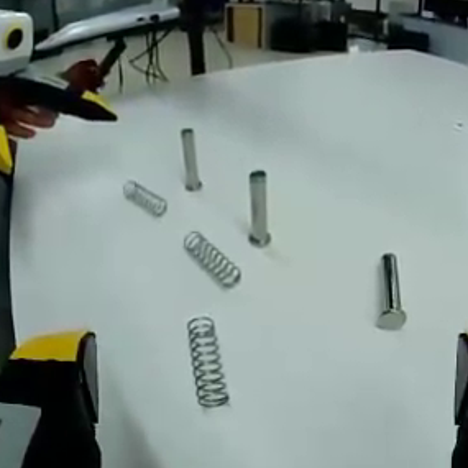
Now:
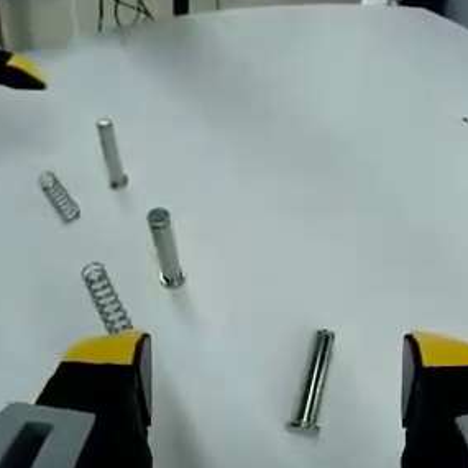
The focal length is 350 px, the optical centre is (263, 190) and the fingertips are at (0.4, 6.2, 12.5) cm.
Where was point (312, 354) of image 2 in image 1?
[384, 270]
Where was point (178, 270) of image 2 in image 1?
[266, 231]
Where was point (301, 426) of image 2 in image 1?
[390, 312]
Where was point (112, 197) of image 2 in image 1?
[191, 197]
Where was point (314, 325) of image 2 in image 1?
[379, 255]
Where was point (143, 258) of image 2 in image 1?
[231, 230]
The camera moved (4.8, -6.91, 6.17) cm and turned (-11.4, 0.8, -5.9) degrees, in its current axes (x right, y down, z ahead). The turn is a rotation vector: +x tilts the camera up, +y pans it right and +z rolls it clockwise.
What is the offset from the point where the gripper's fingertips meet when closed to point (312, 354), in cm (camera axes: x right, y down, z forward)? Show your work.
Match in image 1: (384, 270)
Lens distortion: significant, but it mostly cancels in the depth
With the camera's turn undone = (384, 270) rotated by (11.4, -0.8, 5.9) degrees = (370, 210)
Shift in y = 210 − 354 = -144 px
Pixels from centre = 210 − 190 = 20 px
Depth = (focal length × move down − pixels from centre × move ahead) / shift = (350 × (-6.91) − 20 × 6.17) / (-144) = (-2418.5 − 123.4) / (-144) = -2541.9 / (-144) = 17.7 cm
Right of the camera ≈ 2.7 cm
Down from the camera ≈ 9.2 cm
Offset = (right, down, depth) − fingertips = (2.7, 9.2, 17.7) − (0.4, 6.2, 12.5) = (2.3, 3.0, 5.2) cm
Is that point where the fingertips would close? no
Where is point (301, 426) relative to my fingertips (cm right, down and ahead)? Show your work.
Match in image 1: (390, 312)
Lens distortion: too large to triangulate
Depth by eye ≈ 13.4 cm
Right of the camera ≈ 1.7 cm
Down from the camera ≈ 10.9 cm
Offset = (right, down, depth) − fingertips = (1.7, 10.9, 13.4) − (0.4, 6.2, 12.5) = (1.3, 4.7, 0.9) cm
Is that point where the fingertips would close? no
